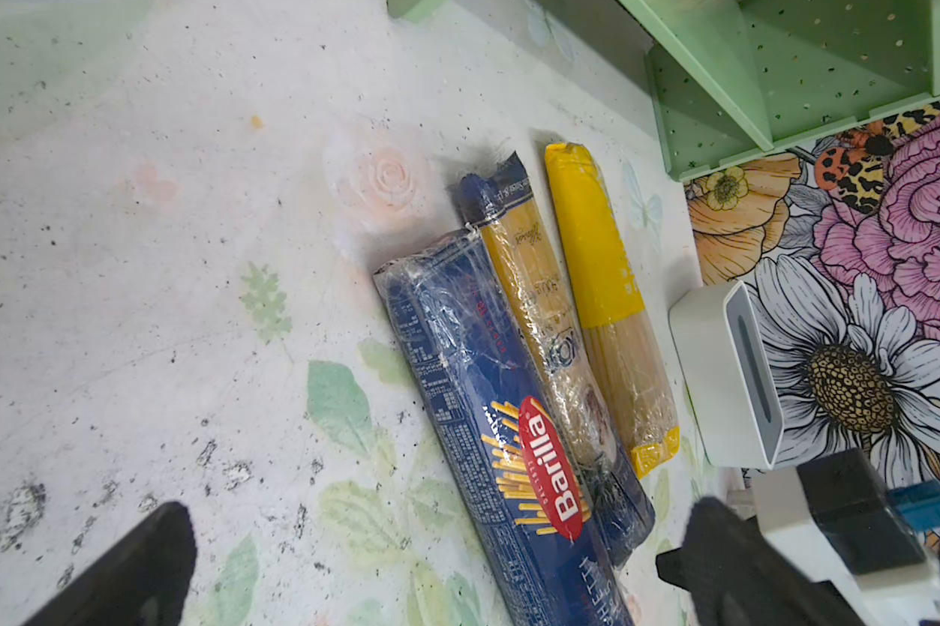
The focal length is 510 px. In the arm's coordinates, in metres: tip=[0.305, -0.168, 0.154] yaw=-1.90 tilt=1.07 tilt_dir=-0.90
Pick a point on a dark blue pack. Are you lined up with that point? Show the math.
Dark blue pack: pixel (453, 321)
Spot straight below the gripper: (167, 498)
Offset right in the image ≈ 0.117 m
Offset up in the image ≈ 0.075 m
Image right, in the arm's axes = (cos(yaw), sin(yaw)) = (cos(-1.90), sin(-1.90)) = (-0.323, -0.946)
Image up, in the arm's axes = (-sin(yaw), cos(yaw)) = (0.946, -0.323)
Move = offset right · image right + offset up · image up = 0.117 · (-0.323, -0.946) + 0.075 · (0.946, -0.323) = (0.033, -0.135) m
Target = tip + move = (0.305, -0.168) + (0.033, -0.135) = (0.338, -0.303) m
Length of the move = √(0.033² + (-0.135)²) = 0.139 m
Lined up (within 0.02 m)? 0.139 ≥ 0.02, so no
